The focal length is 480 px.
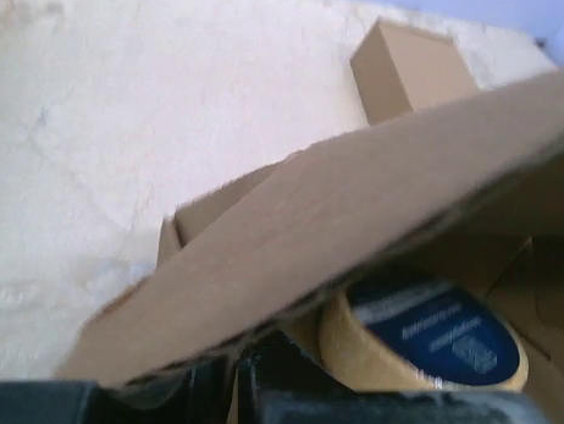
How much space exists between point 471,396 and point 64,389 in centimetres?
2.9

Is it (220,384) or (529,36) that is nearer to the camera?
(220,384)

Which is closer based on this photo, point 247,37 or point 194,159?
point 194,159

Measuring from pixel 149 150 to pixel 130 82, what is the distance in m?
0.071

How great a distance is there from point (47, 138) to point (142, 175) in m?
0.066

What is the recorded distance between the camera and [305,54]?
18.76 inches

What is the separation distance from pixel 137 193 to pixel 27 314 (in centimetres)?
10.2

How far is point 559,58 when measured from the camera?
74.3cm

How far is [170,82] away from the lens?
382mm

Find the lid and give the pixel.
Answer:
(375, 214)

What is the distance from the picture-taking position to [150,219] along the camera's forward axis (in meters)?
0.300

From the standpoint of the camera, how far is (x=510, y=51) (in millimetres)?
665

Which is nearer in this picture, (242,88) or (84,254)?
(84,254)

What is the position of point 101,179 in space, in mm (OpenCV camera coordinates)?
(-117, -21, 305)

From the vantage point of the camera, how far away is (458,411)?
0.108ft

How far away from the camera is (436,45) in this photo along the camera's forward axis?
47.4cm

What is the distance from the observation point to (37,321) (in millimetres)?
239

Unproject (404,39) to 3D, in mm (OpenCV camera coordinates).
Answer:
(116, -164, 458)
